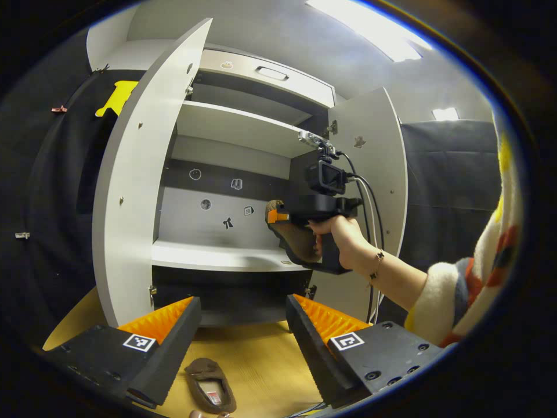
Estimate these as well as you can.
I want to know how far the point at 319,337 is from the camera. 0.081 m.
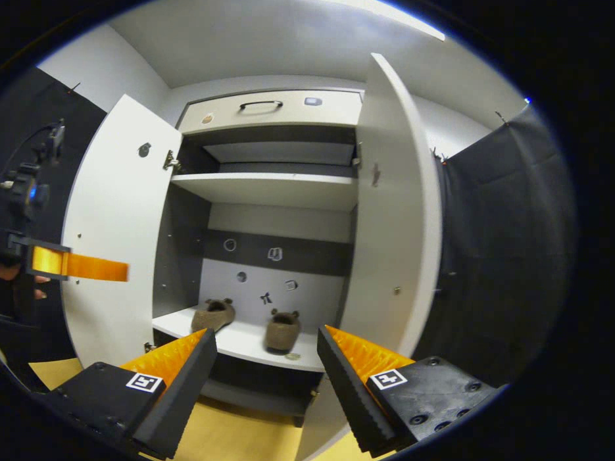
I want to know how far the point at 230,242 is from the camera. 0.688 m.
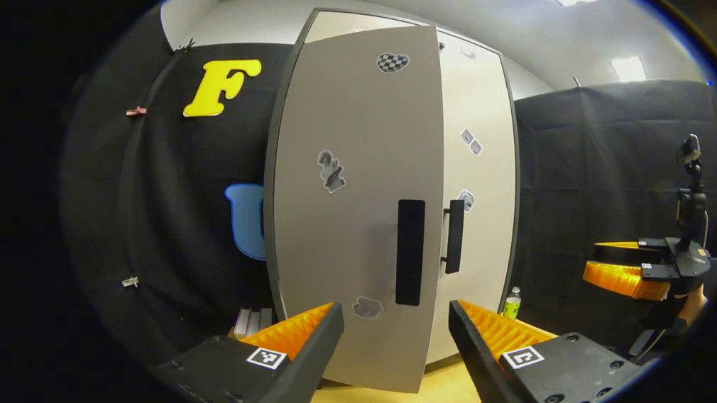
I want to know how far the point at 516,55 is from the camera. 1.401 m.
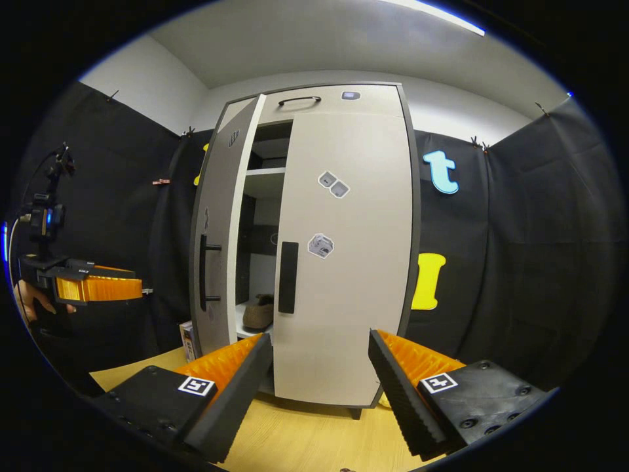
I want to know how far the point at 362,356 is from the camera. 0.349 m.
